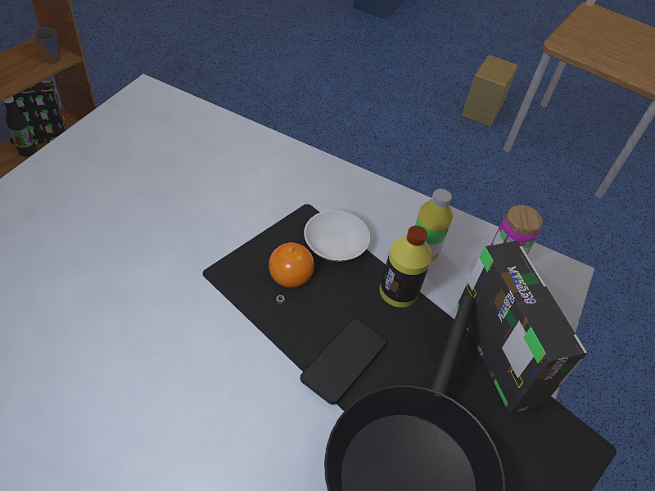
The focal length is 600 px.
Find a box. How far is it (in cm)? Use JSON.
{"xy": [519, 328], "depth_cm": 83.8}
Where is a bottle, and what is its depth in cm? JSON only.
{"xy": [435, 219], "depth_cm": 99.9}
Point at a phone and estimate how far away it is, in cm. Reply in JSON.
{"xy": [343, 361], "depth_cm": 92.3}
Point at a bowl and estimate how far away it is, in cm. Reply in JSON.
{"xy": [336, 236], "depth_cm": 109.0}
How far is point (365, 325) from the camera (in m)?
0.969
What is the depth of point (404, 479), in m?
0.821
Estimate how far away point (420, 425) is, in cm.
87.2
